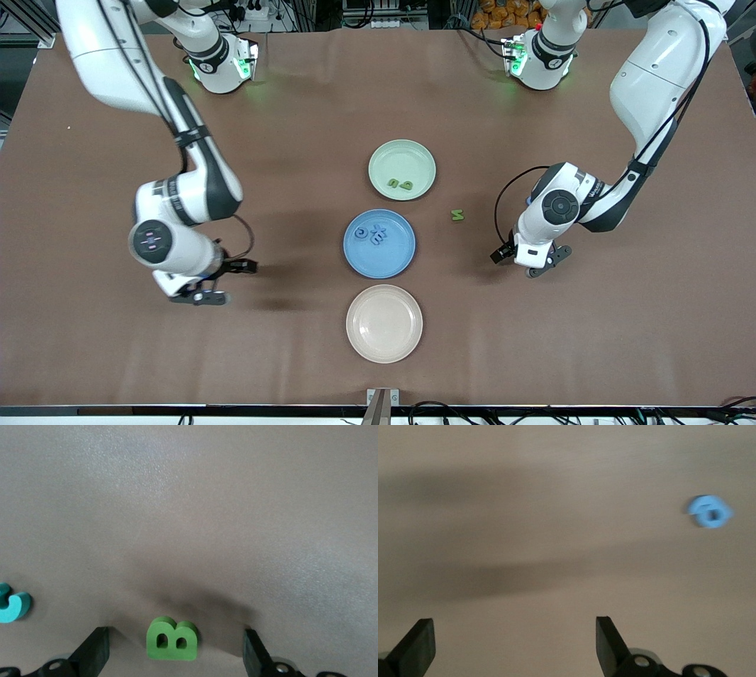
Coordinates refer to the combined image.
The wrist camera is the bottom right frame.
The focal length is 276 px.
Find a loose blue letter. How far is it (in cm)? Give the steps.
Pixel: (708, 511)
Opposite edges: (697, 524), (721, 498)
Size in the image = sqrt((721 - 697)^2 + (524 - 498)^2) = 35 px
True size: about 3.0 cm
Distance = focal length * true size / size in the image = 276 * 3.0 / 35 = 23.7 cm
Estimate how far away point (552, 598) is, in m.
0.26
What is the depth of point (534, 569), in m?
0.26
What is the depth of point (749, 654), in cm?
27.9
